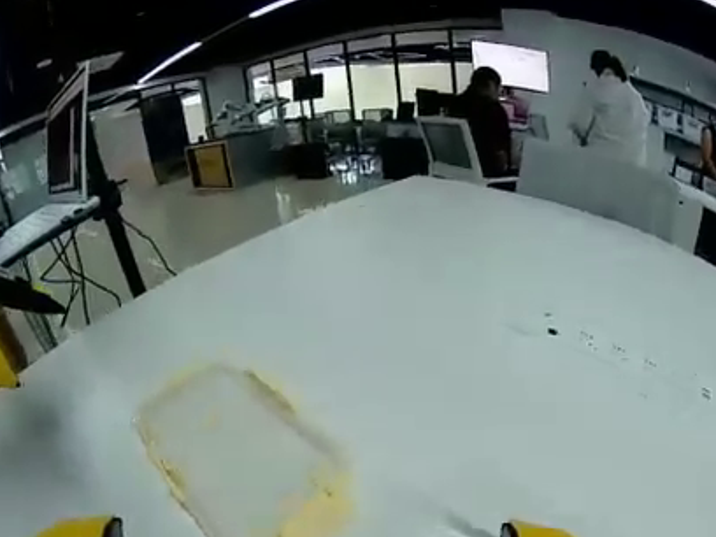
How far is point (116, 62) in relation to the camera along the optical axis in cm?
451.8

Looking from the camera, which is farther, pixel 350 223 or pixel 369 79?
pixel 369 79

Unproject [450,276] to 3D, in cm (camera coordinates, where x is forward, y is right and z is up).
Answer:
(47.6, 12.1, -0.7)

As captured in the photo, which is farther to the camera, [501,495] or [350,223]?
[350,223]

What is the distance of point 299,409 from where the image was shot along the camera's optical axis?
27.6 centimetres

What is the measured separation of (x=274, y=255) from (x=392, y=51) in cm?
587.4

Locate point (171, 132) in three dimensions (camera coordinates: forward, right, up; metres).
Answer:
(5.518, -3.056, 2.512)

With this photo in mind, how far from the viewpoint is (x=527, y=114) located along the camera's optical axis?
261.7cm

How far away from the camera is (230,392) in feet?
0.971

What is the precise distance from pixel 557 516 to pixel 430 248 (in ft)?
1.412

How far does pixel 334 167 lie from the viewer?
519.3 centimetres

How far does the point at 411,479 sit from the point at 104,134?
21.896ft

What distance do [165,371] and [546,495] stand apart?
1.168ft

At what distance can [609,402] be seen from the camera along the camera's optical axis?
0.260 m

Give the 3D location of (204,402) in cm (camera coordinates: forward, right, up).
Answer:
(28.3, -13.2, -11.3)

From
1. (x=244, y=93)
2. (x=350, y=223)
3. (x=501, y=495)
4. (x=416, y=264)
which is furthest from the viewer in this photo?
(x=244, y=93)

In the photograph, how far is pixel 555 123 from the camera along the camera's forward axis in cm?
333.8

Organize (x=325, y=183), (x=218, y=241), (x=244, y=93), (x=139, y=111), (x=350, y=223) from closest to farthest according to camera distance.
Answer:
1. (x=350, y=223)
2. (x=218, y=241)
3. (x=325, y=183)
4. (x=139, y=111)
5. (x=244, y=93)

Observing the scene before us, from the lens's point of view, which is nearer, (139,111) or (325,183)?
(325,183)

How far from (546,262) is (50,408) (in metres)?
0.680

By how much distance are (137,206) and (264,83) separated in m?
3.055

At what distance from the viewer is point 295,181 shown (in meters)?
4.979

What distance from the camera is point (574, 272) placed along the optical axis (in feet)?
1.595
